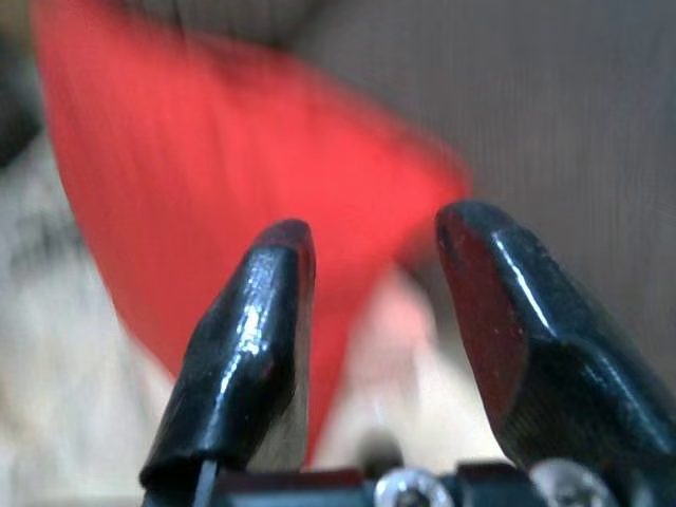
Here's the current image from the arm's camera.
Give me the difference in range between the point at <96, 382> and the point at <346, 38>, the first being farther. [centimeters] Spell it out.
forty-seven centimetres
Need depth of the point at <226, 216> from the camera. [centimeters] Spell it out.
twenty-nine centimetres
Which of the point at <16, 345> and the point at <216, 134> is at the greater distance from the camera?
the point at <16, 345>
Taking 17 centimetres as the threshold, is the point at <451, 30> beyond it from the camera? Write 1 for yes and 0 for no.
1
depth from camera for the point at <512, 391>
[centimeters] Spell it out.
seven centimetres
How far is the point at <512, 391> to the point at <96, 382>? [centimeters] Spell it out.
ninety centimetres
